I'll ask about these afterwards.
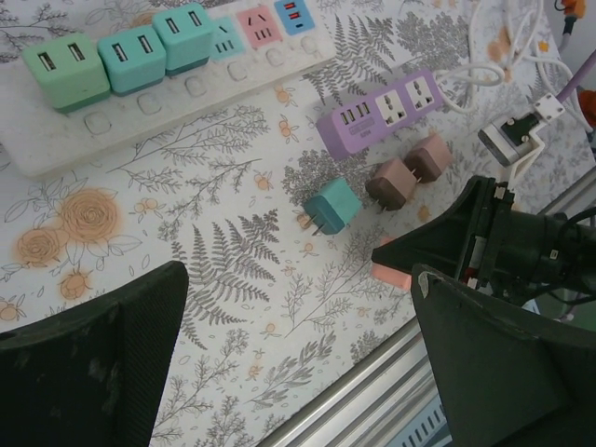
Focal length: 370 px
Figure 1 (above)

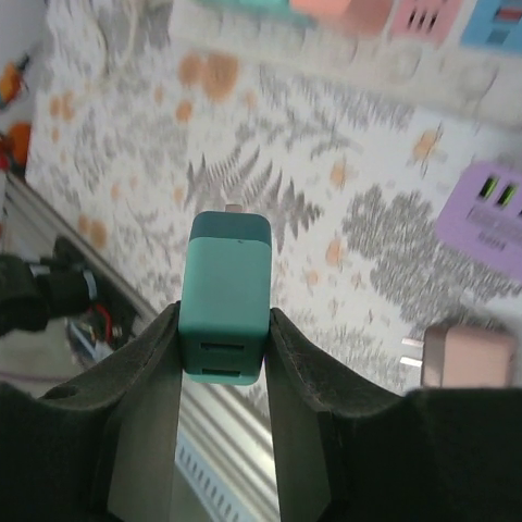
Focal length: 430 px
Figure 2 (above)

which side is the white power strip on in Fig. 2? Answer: right
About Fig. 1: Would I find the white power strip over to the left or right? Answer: left
